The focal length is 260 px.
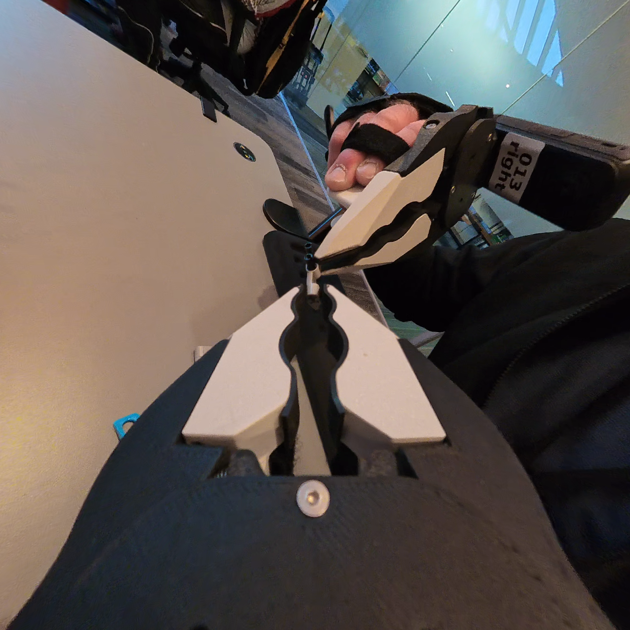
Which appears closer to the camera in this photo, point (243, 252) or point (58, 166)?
point (58, 166)

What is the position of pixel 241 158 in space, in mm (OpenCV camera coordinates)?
(-103, -220, 372)

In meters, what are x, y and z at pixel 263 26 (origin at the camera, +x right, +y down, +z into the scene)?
(-0.268, -1.504, 1.379)

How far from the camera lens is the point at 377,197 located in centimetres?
14.7

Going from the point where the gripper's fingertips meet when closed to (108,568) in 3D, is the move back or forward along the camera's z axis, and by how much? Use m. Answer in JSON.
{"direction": "back", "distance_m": 0.111}

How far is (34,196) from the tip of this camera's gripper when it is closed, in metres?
0.193

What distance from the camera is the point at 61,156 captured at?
19.7 centimetres

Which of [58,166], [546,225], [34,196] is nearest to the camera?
[34,196]

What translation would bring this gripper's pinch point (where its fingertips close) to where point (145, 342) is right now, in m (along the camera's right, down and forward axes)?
(-0.109, 0.033, 0.019)

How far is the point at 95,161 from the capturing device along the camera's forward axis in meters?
0.214

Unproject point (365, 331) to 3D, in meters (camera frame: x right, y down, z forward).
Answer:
(0.019, 0.006, 0.098)

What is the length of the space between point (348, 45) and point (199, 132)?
11.991ft

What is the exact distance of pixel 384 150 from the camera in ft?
0.509

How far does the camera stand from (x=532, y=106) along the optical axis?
4.808 ft

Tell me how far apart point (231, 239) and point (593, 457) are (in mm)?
368

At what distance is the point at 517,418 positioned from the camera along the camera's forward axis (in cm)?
24.9

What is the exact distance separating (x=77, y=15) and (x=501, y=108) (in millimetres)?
2431

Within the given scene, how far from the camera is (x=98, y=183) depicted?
0.206 metres

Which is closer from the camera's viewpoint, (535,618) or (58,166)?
(535,618)

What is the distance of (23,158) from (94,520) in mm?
247

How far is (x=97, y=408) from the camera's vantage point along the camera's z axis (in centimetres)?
14.0

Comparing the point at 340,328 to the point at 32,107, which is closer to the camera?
the point at 340,328

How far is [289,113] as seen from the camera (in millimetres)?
3069

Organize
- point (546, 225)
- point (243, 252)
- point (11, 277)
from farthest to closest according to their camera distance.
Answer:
1. point (546, 225)
2. point (243, 252)
3. point (11, 277)

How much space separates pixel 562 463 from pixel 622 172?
222mm

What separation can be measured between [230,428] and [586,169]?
219 mm

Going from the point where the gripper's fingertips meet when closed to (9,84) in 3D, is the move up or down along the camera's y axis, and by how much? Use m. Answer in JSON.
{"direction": "up", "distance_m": 0.158}
